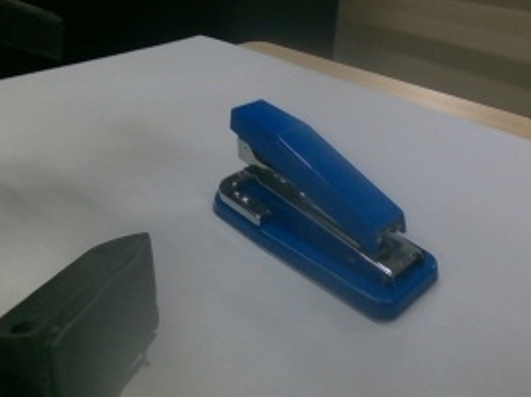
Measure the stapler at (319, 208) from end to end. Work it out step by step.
Actual size ≈ 12.8 cm
Edge pixels: (242, 157), (432, 283)
Apparent size = √((432 − 242)² + (283 − 157)²) = 228 px
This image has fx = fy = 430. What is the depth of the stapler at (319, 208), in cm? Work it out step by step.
Depth = focal length × actual size ÷ apparent size = 430 × 12.8 ÷ 228 = 24.1 cm
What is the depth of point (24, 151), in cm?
31.8
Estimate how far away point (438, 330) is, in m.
0.193
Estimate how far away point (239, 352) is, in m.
0.182
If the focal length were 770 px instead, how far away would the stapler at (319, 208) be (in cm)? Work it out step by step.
Depth = focal length × actual size ÷ apparent size = 770 × 12.8 ÷ 228 = 43.2 cm
